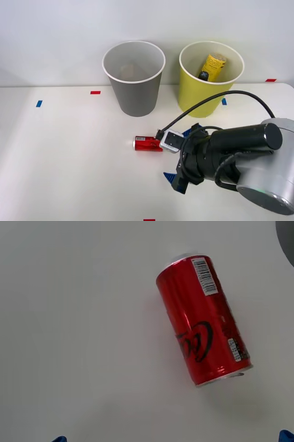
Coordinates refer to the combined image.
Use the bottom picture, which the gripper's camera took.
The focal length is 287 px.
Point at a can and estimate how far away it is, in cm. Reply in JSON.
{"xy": [204, 319], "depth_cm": 22.3}
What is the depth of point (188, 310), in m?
0.23
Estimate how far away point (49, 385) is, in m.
0.24
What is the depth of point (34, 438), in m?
0.23
